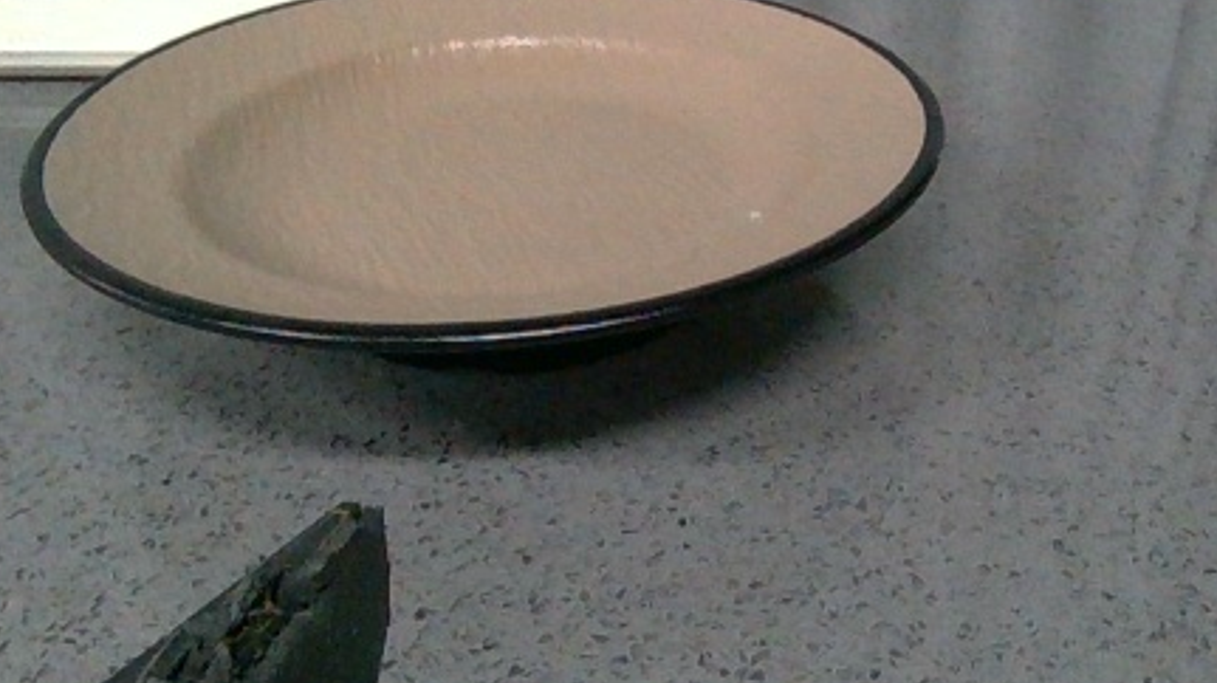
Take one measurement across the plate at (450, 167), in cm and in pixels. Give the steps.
True size ~ 20.7 cm
Edges: (23, 193), (942, 139)
Size in the image = sqrt((942 - 23)**2 + (193 - 139)**2) = 921 px
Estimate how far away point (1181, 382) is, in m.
0.273
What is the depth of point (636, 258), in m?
0.285
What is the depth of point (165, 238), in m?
0.243
